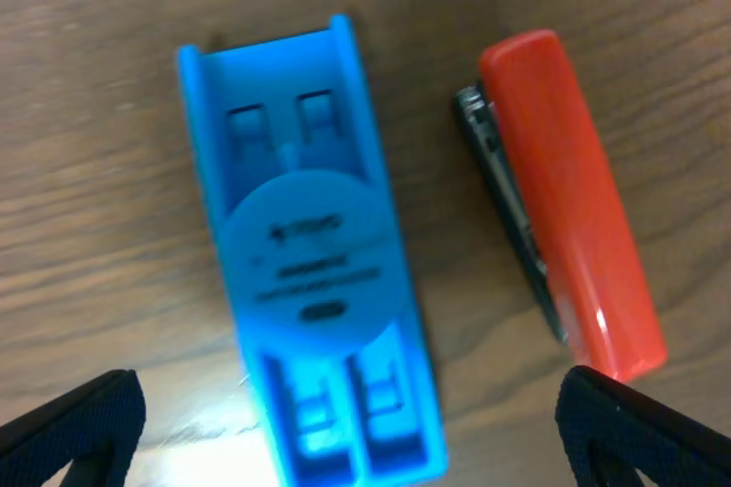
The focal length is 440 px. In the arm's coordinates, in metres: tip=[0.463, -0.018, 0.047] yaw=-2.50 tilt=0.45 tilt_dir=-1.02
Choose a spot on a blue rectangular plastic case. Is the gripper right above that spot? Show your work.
Blue rectangular plastic case: at (310, 271)
Where the gripper would land: (342, 365)
Error right in the picture ~ -0.008 m
Error up in the picture ~ 0.027 m
Picture right, in the arm's axes = (cos(yaw), sin(yaw)) = (cos(-2.50), sin(-2.50)) = (-0.801, -0.598)
Picture up, in the arm's axes = (-sin(yaw), cos(yaw)) = (0.598, -0.801)
Move = error right * picture right + error up * picture up = -0.008 * (-0.801, -0.598) + 0.027 * (0.598, -0.801) = (0.023, -0.017) m
New position = tip + move = (0.463, -0.018) + (0.023, -0.017) = (0.486, -0.035) m
Distance to move = sqrt(0.023**2 + (-0.017)**2) = 0.029 m
Lined up (within 0.02 m)? 0.029 >= 0.02, so no
